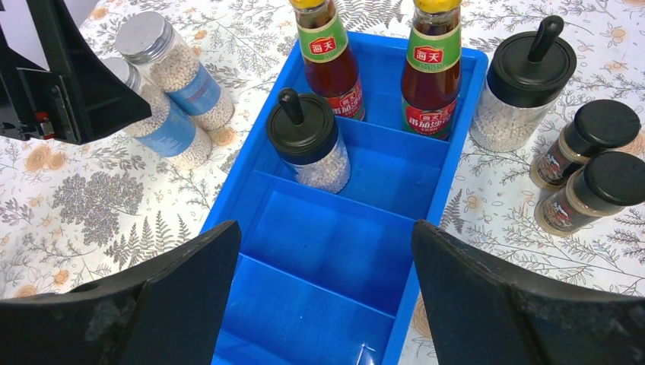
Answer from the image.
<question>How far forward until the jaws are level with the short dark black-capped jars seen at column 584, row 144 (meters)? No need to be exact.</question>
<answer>0.10 m</answer>
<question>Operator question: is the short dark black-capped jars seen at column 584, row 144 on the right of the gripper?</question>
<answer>yes</answer>
